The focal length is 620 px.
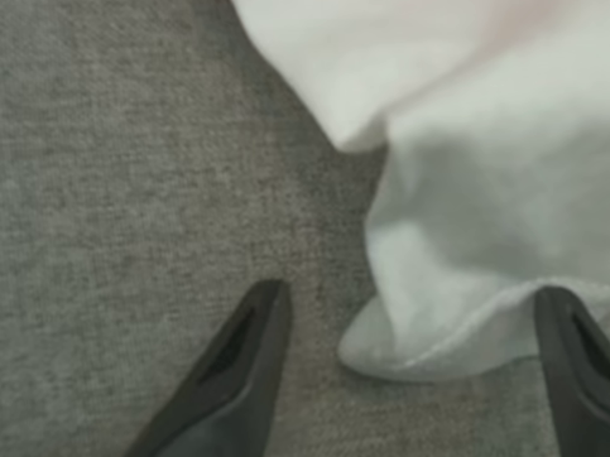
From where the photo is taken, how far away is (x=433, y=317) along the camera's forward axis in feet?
0.31

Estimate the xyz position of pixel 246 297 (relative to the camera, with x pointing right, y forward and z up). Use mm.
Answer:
(-9, 95, -10)

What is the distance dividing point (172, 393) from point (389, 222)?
4.0 cm

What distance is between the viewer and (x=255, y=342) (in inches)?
3.46

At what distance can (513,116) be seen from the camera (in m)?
0.08

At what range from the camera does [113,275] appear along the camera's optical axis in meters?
0.10

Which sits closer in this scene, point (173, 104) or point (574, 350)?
point (574, 350)

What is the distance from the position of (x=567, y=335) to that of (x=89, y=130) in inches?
3.05

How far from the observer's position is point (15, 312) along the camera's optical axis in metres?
0.09

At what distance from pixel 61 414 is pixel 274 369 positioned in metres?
0.03

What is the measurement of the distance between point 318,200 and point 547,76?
0.130ft

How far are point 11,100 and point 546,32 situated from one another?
8.0cm

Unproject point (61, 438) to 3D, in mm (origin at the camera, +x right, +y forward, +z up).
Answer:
(-33, 88, -29)

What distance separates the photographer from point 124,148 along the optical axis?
100 millimetres

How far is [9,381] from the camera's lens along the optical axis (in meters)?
0.09

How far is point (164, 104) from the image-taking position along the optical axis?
4.04 inches

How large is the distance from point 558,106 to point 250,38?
0.172 feet

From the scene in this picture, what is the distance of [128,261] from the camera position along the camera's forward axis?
9.5 cm

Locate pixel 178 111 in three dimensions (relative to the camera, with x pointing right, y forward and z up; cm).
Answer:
(-1.9, 10.2, 1.8)
